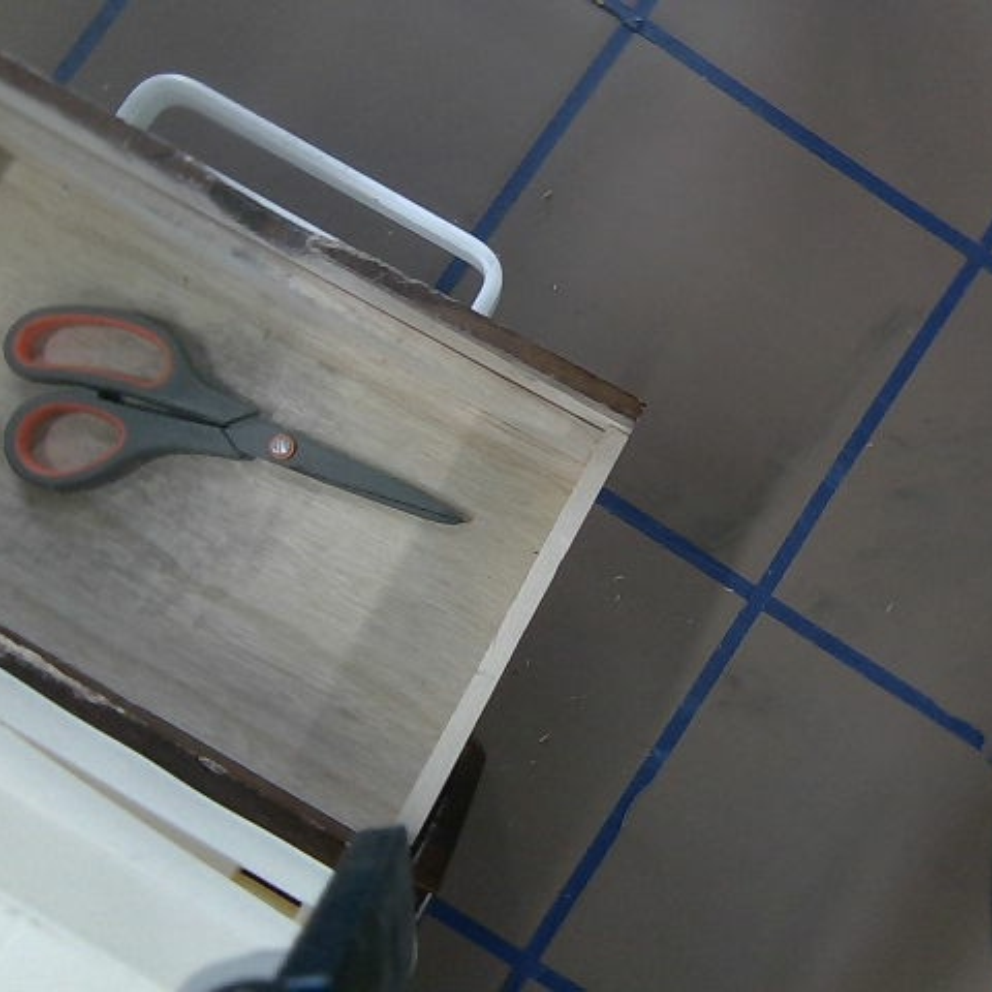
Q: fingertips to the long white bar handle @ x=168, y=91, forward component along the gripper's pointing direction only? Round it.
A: That'd be 9 inches.
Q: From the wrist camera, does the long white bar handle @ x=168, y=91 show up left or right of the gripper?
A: Left.
